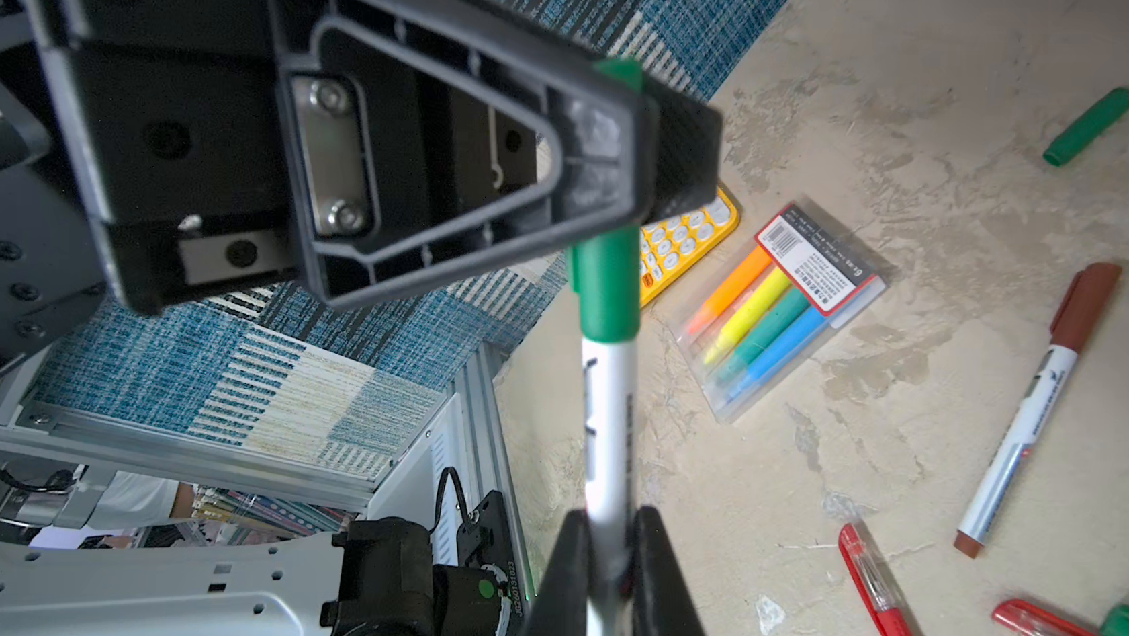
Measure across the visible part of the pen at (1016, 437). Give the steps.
True size: about 14.4 cm
Opposite edges: (960, 551), (1104, 263)
Apparent size = sqrt((1104 - 960)^2 + (551 - 263)^2) = 322 px
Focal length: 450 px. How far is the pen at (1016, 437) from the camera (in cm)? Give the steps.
Distance from the camera = focal length * true size / apparent size = 450 * 14.4 / 322 = 20.1 cm
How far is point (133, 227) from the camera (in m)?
0.09
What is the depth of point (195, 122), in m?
0.09
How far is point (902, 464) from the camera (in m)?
0.24
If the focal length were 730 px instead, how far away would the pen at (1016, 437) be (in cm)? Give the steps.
Distance from the camera = focal length * true size / apparent size = 730 * 14.4 / 322 = 32.6 cm
